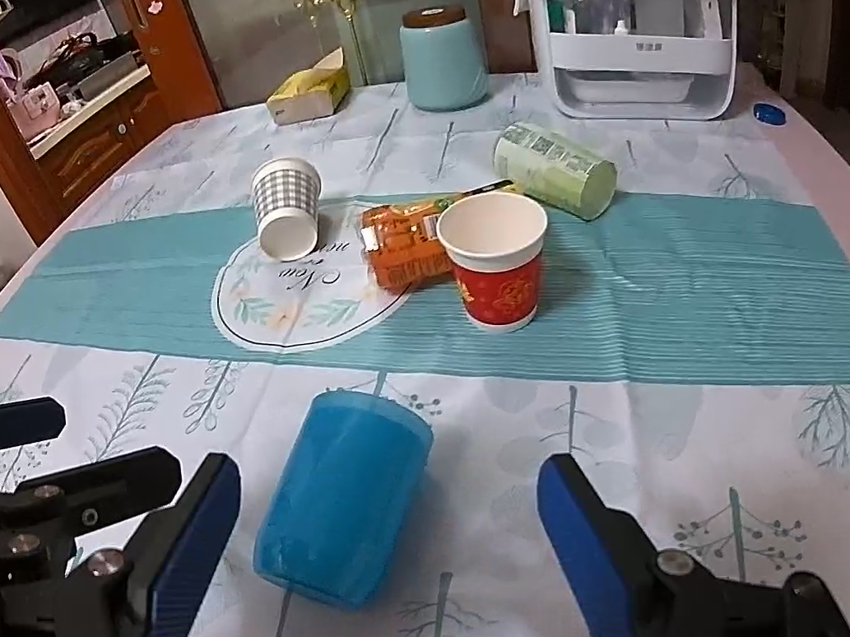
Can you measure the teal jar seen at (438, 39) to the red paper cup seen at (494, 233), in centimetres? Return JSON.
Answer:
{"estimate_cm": 39.3}
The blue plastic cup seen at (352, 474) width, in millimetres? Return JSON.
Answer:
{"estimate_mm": 64}
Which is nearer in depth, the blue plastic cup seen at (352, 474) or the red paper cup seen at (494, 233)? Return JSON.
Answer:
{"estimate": "blue plastic cup"}
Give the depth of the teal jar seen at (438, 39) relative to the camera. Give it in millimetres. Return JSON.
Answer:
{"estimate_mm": 560}
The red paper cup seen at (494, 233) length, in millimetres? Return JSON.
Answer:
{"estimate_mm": 92}
